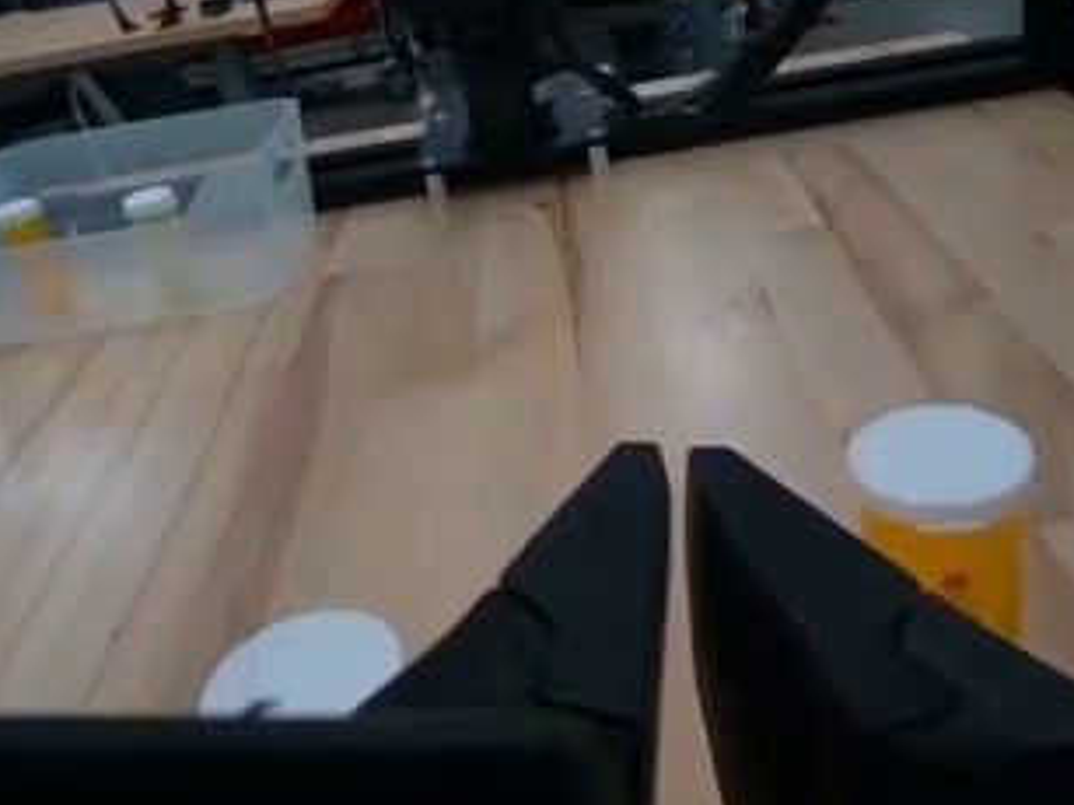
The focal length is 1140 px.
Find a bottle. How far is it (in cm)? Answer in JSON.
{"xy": [942, 512], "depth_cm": 27.3}
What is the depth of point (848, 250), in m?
0.57
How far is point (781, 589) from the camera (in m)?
0.07
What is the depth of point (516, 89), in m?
0.73
